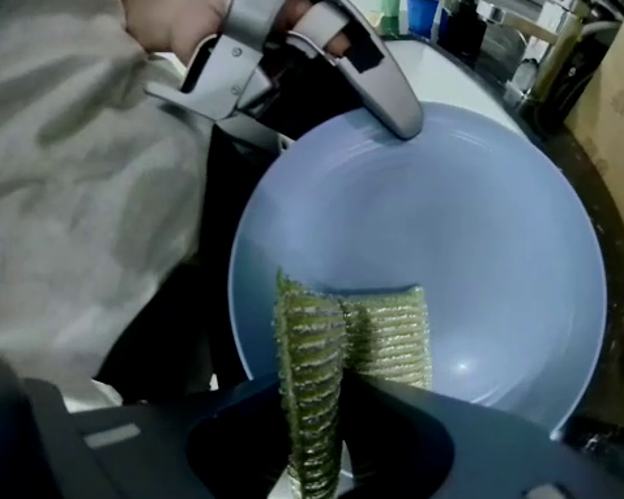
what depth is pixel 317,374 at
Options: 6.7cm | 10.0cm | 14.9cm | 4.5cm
6.7cm
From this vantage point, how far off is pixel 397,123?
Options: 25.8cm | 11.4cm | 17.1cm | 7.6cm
11.4cm
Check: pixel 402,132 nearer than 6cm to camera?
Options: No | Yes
No
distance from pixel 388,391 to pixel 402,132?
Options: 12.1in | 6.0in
6.0in
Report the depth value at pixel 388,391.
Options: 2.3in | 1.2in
2.3in
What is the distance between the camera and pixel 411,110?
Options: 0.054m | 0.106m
0.106m
